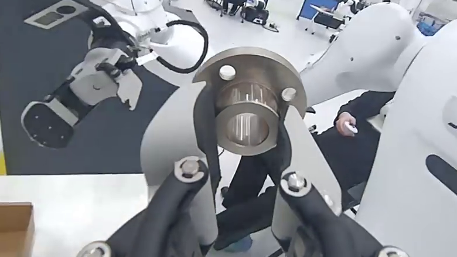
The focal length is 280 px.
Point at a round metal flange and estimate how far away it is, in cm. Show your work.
Location: (242, 72)
Edges: (235, 48), (273, 149)
Span in the image = √((273 − 235)² + (149 − 48)²) = 108 px
True span ≈ 5.2 cm
Depth = focal length × true span ÷ span in the image = 280 × 5.2 ÷ 108 = 13.5 cm
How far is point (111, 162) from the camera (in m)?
1.37
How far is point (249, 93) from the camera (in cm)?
13.1
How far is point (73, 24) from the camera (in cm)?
96.8
